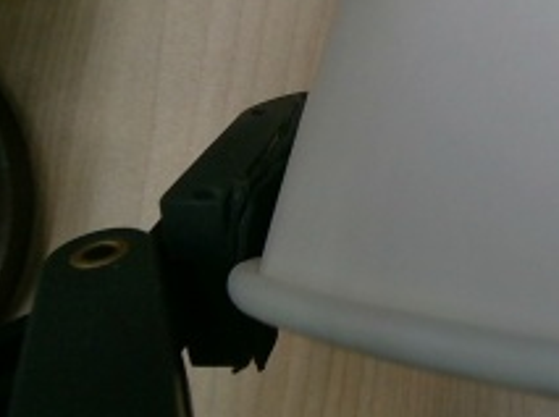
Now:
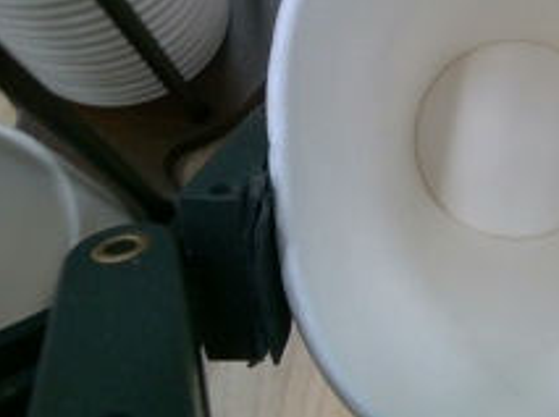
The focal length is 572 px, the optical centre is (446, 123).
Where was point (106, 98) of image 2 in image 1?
out of view
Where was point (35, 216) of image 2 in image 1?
out of view
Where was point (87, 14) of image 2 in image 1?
out of view
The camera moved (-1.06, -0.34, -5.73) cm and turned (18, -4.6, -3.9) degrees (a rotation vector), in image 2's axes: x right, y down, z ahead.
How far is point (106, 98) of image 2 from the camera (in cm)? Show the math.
Match in image 1: out of view, so can't triangulate
Depth by eye ≈ 19.9 cm
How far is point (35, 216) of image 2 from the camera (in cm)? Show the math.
Match in image 1: out of view, so can't triangulate
Depth by eye ≈ 12.9 cm
